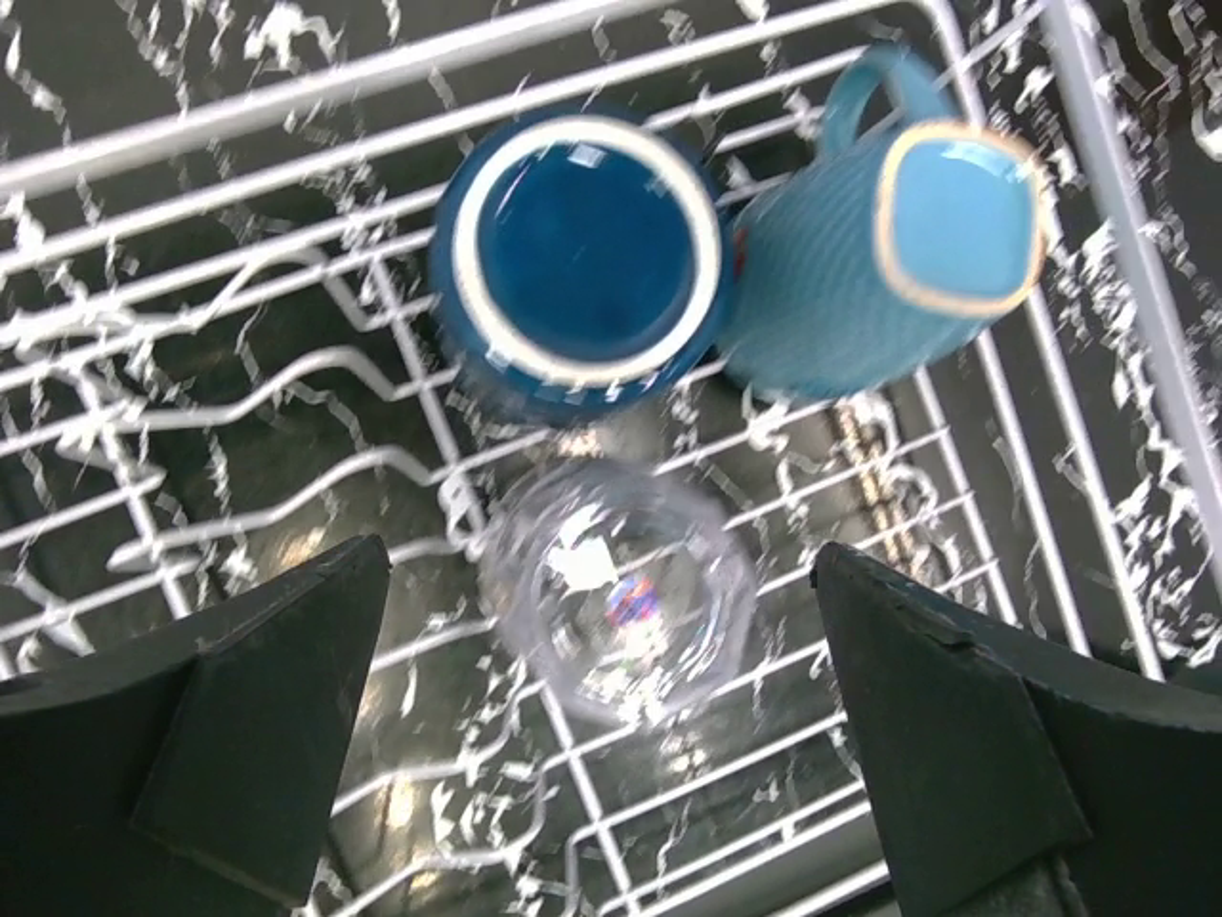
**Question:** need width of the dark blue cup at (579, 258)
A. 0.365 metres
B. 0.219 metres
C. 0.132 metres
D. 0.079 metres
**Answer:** D. 0.079 metres

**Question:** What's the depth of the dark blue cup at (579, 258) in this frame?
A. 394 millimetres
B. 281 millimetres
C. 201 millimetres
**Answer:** C. 201 millimetres

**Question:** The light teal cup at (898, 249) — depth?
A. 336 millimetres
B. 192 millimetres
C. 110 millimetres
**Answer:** B. 192 millimetres

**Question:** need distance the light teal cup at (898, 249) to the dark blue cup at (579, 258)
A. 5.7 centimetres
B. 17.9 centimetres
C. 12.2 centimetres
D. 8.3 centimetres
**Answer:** D. 8.3 centimetres

